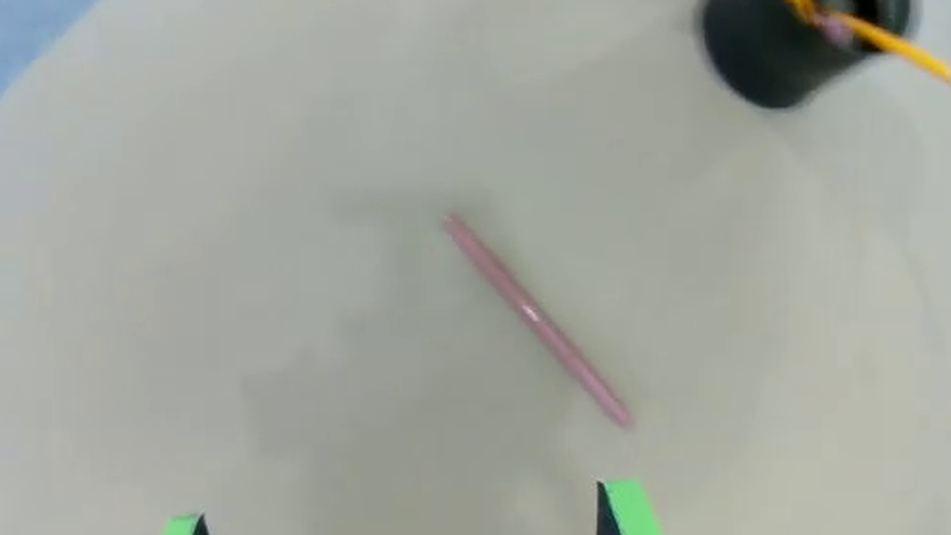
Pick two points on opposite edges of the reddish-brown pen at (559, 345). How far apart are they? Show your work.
True span ≈ 14.4 cm
Opposite edges: (448, 217), (630, 426)
Apparent span = √((630 − 448)² + (426 − 217)²) = 277 px
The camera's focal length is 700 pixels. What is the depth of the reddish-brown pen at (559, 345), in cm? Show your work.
Distance = focal length × true span ÷ apparent span = 700 × 14.4 ÷ 277 = 36.4 cm
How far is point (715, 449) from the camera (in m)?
0.348
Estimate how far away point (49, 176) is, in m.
0.366
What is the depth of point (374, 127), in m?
0.354
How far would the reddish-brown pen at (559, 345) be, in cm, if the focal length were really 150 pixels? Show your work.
Distance = focal length × true span ÷ apparent span = 150 × 14.4 ÷ 277 = 7.8 cm
